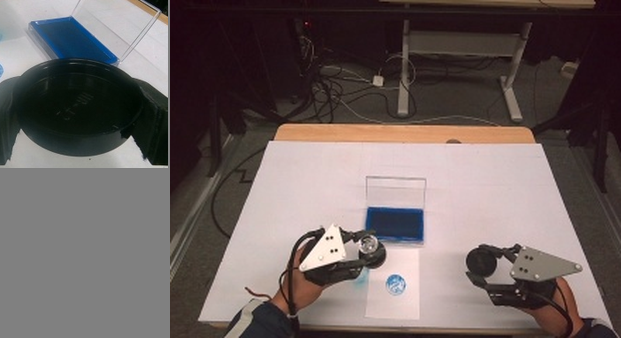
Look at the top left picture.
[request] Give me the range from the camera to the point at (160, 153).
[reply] approximately 83 millimeters
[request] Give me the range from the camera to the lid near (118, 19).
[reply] approximately 311 millimeters
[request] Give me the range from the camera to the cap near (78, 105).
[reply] approximately 107 millimeters
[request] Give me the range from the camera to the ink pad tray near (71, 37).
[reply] approximately 310 millimeters
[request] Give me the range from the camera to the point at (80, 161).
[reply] approximately 185 millimeters
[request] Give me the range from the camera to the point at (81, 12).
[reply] approximately 353 millimeters
